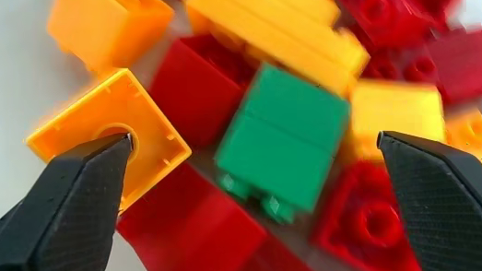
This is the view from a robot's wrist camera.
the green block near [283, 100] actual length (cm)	3.2
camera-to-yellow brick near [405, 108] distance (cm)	11.9
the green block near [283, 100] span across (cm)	1.8
